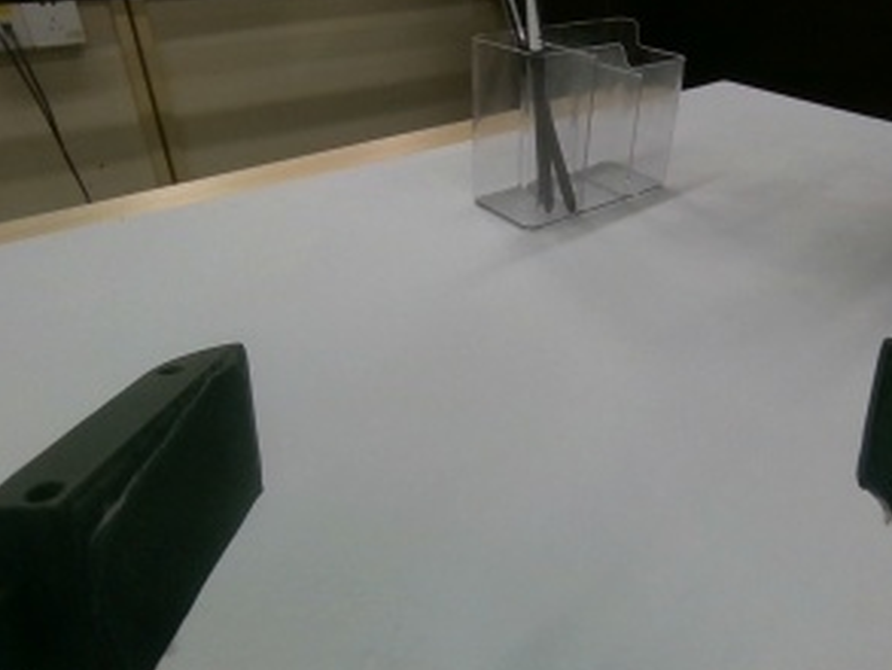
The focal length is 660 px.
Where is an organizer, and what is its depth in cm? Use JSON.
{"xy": [576, 102], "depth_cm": 36.7}
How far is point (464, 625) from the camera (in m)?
0.18
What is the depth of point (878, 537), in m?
0.21
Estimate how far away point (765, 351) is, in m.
0.30
